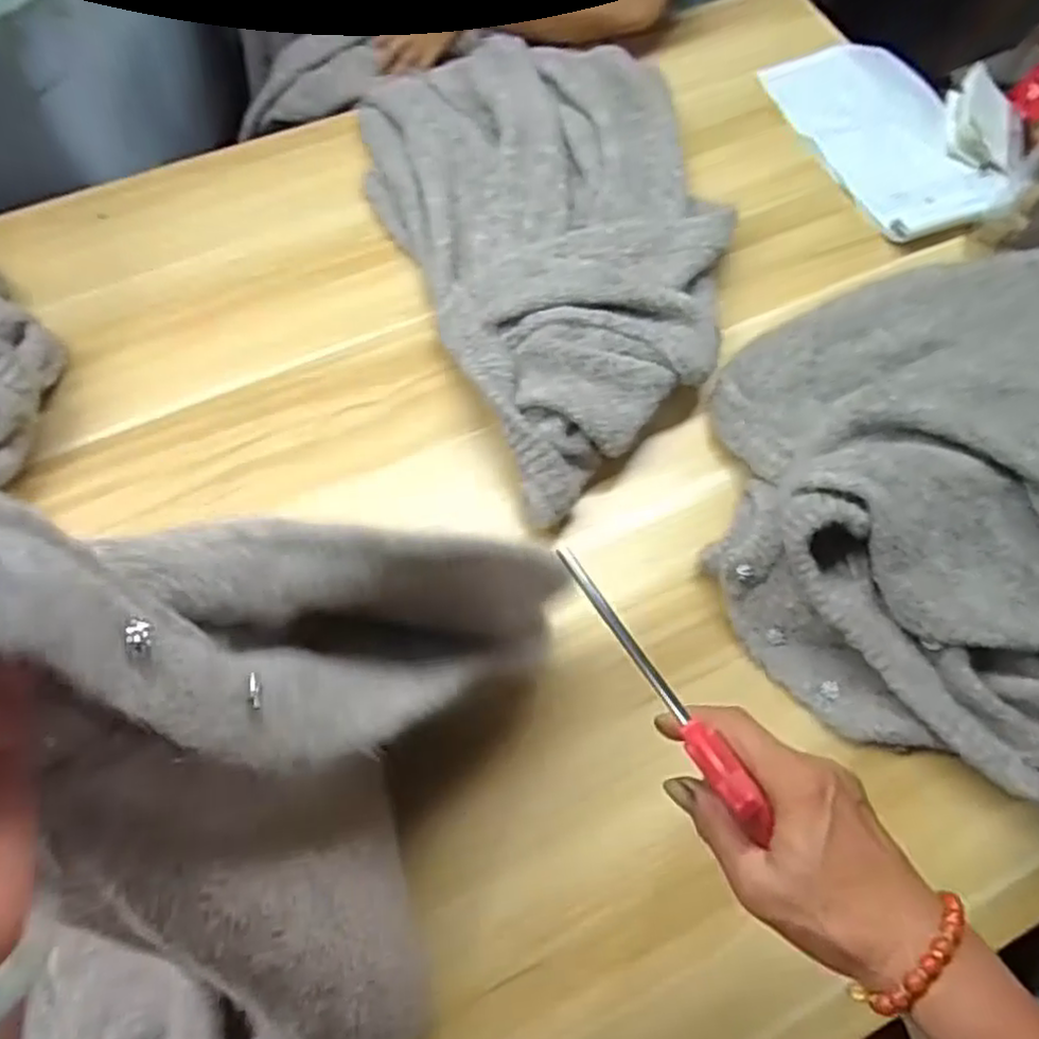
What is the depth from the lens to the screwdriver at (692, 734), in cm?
35.8
